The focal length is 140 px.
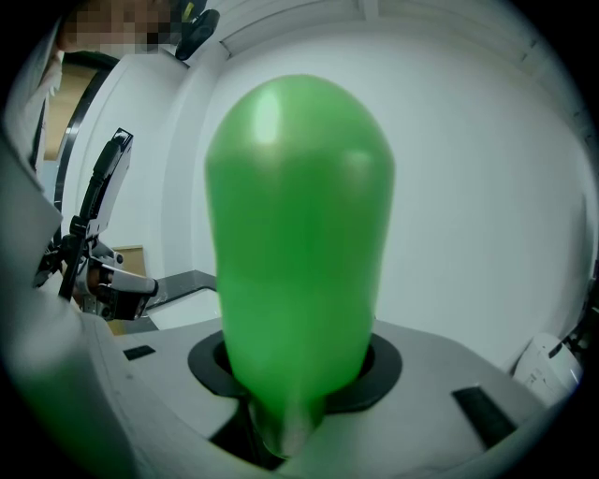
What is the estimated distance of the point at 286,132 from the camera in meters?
0.036

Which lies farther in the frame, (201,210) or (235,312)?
(201,210)

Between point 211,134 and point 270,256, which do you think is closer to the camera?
point 270,256

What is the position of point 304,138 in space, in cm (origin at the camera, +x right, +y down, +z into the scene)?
(0.2, -2.9, 3.7)

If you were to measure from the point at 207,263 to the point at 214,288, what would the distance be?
23.5 centimetres

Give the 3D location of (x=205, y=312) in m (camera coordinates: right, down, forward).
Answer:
(-0.337, 0.274, 0.432)

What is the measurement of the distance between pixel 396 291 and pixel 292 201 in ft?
1.852

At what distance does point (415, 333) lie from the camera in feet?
1.176

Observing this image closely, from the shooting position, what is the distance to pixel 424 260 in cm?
38.8

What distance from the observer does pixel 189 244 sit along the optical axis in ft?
2.556

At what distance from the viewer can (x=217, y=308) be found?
46.8 cm

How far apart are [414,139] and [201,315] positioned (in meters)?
1.006

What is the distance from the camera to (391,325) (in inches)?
16.46

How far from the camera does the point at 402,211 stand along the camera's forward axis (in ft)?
1.348

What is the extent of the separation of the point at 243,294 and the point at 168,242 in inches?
37.25

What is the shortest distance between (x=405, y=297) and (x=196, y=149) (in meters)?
1.381

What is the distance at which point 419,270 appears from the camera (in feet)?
1.296

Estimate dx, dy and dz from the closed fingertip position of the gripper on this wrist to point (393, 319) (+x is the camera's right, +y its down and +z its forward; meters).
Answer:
(0.373, 0.257, 0.322)

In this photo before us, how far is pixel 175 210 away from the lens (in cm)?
68.2

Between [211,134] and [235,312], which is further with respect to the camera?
[211,134]

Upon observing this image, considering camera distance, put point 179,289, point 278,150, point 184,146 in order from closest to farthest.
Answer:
1. point 278,150
2. point 179,289
3. point 184,146

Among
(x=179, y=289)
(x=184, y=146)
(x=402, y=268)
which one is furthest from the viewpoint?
(x=184, y=146)

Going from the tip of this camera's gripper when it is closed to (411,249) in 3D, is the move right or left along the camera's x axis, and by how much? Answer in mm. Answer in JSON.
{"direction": "right", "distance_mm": 399}

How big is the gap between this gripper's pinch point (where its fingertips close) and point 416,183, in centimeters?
56.0

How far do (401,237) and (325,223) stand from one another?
51.3cm

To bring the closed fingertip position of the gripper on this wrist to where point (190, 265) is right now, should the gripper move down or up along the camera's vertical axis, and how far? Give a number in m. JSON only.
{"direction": "down", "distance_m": 0.126}

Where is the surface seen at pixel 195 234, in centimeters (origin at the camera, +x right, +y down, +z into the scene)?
(-64.1, -2.2, 77.7)
